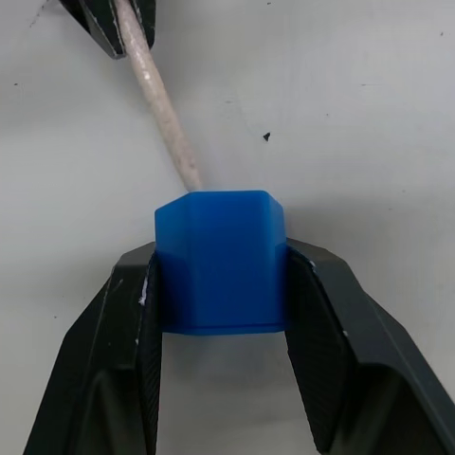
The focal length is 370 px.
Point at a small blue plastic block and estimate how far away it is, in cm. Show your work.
Location: (220, 239)
Edges: (219, 191), (222, 333)
Span in the image = sqrt((222 - 219)**2 + (333 - 191)**2) = 142 px
Physical span ~ 2.9 cm
Depth = focal length * physical span / span in the image = 370 * 2.9 / 142 = 7.6 cm
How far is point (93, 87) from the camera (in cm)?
10.9
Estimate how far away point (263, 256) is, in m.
0.076
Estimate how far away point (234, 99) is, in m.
0.105
